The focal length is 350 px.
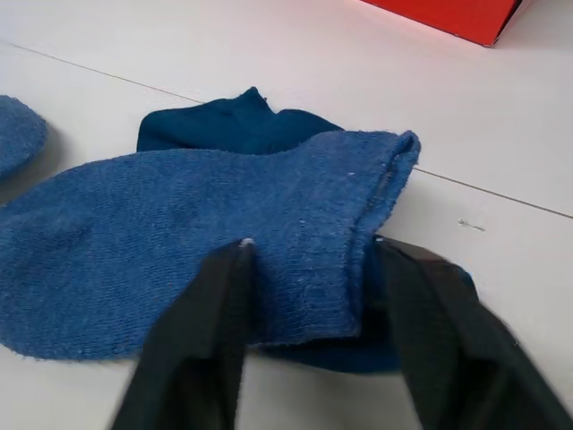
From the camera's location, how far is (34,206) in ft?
0.419

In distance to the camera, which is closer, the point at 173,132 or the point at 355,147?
the point at 355,147

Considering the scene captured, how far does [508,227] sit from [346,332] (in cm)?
11.7

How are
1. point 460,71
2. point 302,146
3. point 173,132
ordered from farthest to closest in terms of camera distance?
point 460,71 → point 173,132 → point 302,146

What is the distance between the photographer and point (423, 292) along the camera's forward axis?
0.230 ft

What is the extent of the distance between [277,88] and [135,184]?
11.3 centimetres

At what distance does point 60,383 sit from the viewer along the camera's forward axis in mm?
111

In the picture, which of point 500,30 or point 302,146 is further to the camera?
point 500,30

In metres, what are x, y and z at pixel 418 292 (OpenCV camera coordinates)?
(0.028, 0.016, 0.072)

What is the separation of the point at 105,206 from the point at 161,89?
10.4 cm

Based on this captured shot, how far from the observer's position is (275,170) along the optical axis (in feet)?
0.418

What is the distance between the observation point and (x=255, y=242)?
10.1cm

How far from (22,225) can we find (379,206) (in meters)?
0.118

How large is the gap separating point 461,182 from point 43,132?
0.658ft

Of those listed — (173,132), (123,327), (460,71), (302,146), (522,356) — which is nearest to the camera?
(522,356)

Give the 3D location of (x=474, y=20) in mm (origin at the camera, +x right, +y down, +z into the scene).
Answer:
(131, -134, 238)

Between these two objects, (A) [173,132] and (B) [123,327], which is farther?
(A) [173,132]

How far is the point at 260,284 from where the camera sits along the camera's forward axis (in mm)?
93

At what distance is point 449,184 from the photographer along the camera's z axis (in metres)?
0.170

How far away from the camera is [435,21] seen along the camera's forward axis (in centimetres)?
25.4

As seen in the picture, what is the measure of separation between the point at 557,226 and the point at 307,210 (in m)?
0.135

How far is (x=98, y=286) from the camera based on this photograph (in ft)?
0.365

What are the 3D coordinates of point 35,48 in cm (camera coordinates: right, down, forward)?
(-15.9, -10.5, 22.0)
